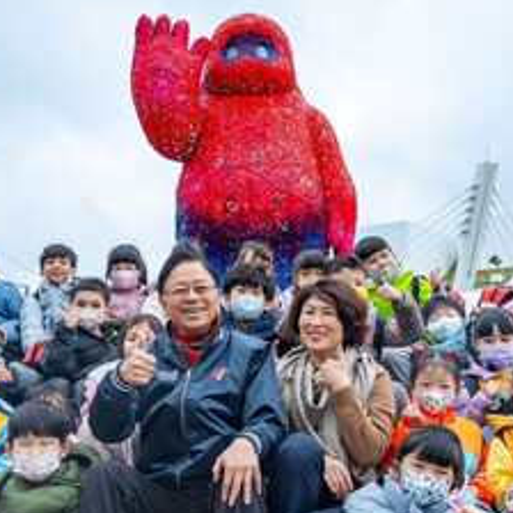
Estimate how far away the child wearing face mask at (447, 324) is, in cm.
382.6
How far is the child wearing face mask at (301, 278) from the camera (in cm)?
395.5
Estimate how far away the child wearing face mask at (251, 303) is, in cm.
336.5
